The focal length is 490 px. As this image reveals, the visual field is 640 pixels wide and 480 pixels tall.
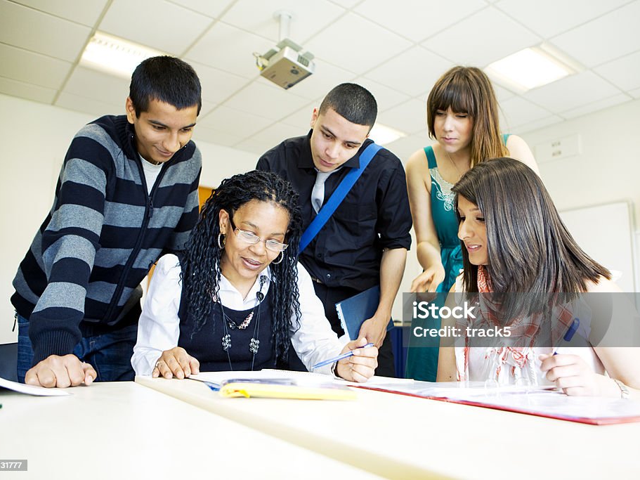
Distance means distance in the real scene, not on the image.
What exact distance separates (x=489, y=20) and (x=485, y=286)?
2392 millimetres

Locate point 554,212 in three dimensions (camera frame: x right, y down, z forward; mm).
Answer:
(554, -65, 1149)

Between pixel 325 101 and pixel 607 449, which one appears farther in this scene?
pixel 325 101

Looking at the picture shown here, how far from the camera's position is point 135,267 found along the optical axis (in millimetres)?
1459

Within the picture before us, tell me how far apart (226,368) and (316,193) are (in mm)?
663

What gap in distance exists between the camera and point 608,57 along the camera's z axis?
3428mm

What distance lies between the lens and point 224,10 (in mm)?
2994

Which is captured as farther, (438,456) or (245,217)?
(245,217)

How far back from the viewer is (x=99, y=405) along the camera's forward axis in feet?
2.10

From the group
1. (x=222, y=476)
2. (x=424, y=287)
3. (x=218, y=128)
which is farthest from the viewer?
(x=218, y=128)

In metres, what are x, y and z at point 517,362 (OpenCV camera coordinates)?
(0.44, 0.28, 1.09)

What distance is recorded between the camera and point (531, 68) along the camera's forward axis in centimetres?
366

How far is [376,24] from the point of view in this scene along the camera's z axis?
10.1 feet

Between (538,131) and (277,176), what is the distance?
3969 millimetres

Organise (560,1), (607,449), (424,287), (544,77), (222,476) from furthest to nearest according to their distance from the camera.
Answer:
(544,77)
(560,1)
(424,287)
(607,449)
(222,476)

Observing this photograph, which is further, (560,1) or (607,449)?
(560,1)

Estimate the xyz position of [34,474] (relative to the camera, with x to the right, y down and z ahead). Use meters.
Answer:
(-0.20, 0.16, 0.35)

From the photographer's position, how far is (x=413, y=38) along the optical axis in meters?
3.23

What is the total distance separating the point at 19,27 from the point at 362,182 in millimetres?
2891

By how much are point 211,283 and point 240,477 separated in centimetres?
109

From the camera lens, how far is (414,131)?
481cm

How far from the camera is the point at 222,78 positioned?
385 centimetres

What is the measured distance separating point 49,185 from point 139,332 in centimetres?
369
